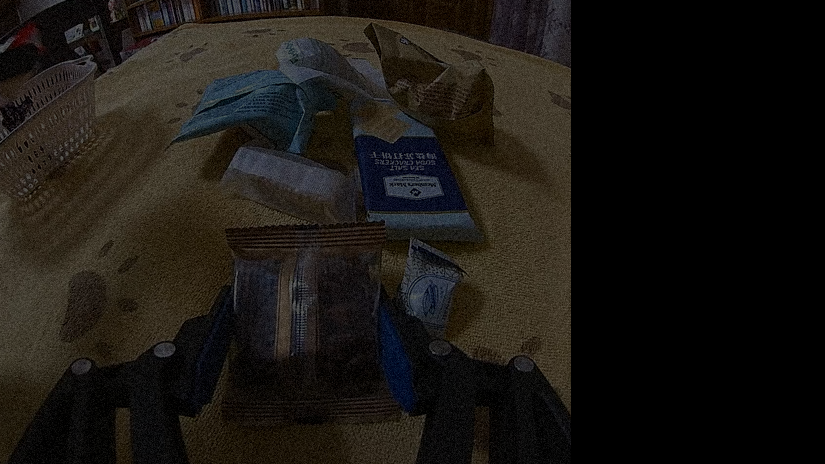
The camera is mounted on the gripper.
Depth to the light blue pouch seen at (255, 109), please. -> Roughly 16.5 centimetres.
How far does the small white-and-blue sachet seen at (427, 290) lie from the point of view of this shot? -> Around 10.3 centimetres.
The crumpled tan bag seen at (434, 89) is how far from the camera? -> 14.3 centimetres or so.
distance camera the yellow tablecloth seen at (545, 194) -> About 13.8 centimetres from the camera.
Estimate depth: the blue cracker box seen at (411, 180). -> 13.9 centimetres, roughly.
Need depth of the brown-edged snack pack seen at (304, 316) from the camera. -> About 10.1 centimetres from the camera.
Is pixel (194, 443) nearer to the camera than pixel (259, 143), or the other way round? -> It's pixel (194, 443).
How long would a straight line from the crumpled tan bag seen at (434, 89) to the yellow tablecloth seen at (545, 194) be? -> I get 10.3 centimetres.
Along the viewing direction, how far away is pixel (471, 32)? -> Maybe 104.1 centimetres.
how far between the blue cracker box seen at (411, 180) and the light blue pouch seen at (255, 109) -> That's roughly 9.7 centimetres.
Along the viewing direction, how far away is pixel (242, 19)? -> Approximately 153.0 centimetres.
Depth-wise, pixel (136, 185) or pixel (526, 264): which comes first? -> Pixel (526, 264) is in front.
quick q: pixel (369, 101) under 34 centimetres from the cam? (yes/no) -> Yes.
